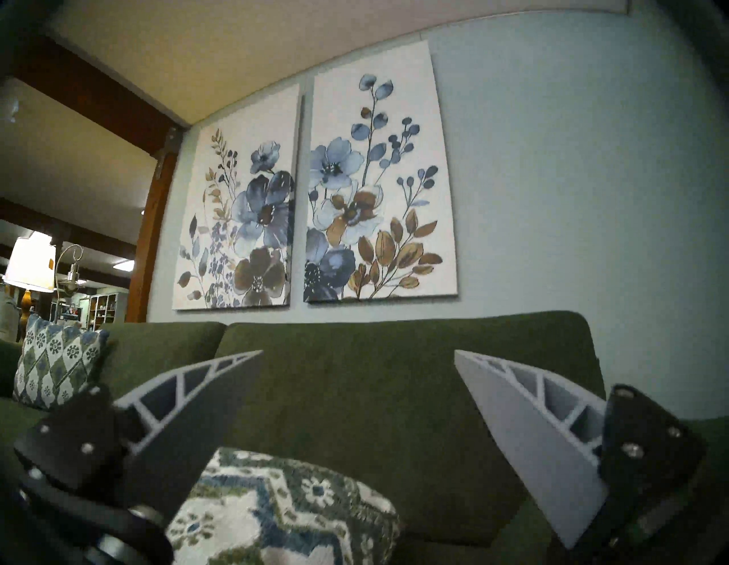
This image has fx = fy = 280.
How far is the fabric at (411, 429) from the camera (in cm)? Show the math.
Physical size ≈ 42.6 cm
Edges: (407, 321), (415, 533)
Apparent size = √((415 - 407)² + (533 - 321)²) = 212 px
Distance from the camera = focal length · physical size / apparent size = 280 · 42.6 / 212 = 56.3 cm
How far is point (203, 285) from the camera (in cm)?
140.2
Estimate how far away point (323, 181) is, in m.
1.220
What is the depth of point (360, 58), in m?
1.365
